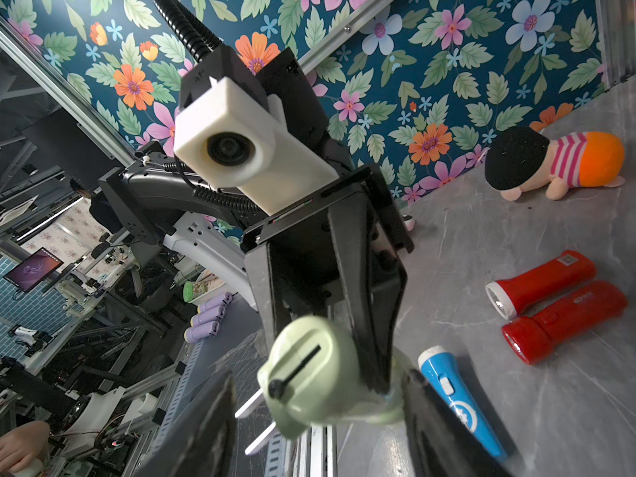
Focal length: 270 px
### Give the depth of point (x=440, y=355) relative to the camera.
Somewhere near 35.6 centimetres.

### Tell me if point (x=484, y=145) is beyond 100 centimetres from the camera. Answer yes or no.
no

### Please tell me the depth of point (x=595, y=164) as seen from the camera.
It's 38.6 centimetres away.

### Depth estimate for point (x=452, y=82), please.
Estimated at 57.3 centimetres.

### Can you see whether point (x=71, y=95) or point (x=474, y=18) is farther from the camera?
It's point (x=71, y=95).

